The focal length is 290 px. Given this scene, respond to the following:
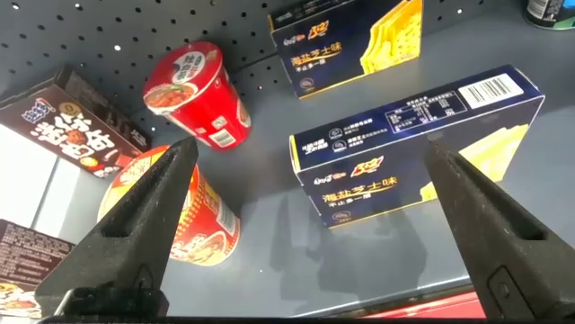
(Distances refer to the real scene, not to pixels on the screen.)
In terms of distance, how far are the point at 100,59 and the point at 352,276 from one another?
0.365 m

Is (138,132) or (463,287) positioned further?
(138,132)

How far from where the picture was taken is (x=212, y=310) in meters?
0.282

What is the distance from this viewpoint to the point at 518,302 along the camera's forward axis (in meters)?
0.072

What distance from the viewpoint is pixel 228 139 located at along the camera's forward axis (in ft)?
1.207

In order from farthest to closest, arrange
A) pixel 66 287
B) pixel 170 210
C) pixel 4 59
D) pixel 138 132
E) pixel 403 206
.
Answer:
pixel 138 132
pixel 4 59
pixel 403 206
pixel 170 210
pixel 66 287

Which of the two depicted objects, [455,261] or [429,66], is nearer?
[455,261]

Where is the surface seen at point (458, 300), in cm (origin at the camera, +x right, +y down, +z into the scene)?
(13.5, 10.6, 22.7)

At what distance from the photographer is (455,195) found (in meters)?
0.101

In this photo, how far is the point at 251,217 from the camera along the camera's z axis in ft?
1.056

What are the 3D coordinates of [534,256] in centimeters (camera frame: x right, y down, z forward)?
(6.1, 2.2, 7.1)

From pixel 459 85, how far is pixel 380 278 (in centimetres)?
16.5

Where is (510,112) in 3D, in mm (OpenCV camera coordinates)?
(143, -34, 186)

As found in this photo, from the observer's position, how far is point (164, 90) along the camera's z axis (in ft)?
1.021

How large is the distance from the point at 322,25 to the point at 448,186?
0.262 m

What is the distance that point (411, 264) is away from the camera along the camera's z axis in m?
0.248

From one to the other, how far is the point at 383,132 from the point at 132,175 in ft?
0.694

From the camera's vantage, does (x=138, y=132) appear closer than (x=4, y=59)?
No

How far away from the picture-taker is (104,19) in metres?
0.306

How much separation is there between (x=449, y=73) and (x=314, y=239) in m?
0.248

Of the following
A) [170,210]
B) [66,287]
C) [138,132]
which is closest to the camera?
[66,287]

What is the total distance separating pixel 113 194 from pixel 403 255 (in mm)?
257

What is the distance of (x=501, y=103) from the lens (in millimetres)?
184
